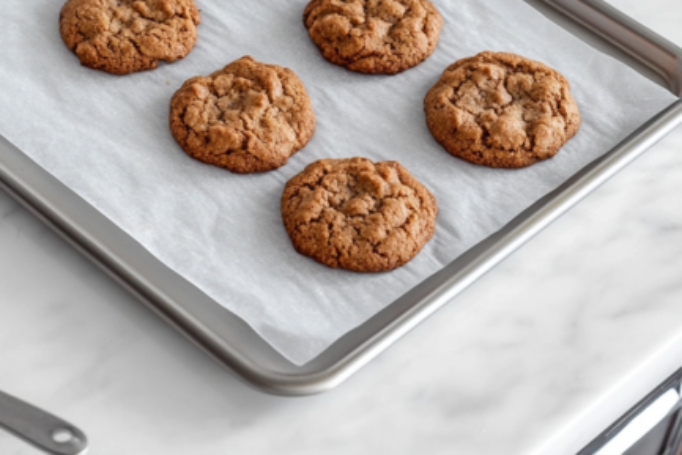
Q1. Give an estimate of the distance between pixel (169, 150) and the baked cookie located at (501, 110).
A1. I get 17.3 cm.

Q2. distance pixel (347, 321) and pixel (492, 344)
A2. It comes to 7.0 cm.

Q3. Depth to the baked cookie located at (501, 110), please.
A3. 98.0 cm or so.

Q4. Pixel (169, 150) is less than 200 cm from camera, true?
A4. Yes

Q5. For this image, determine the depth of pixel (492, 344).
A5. It's about 90.0 cm away.

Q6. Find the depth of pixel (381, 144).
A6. Roughly 98.0 cm from the viewpoint.

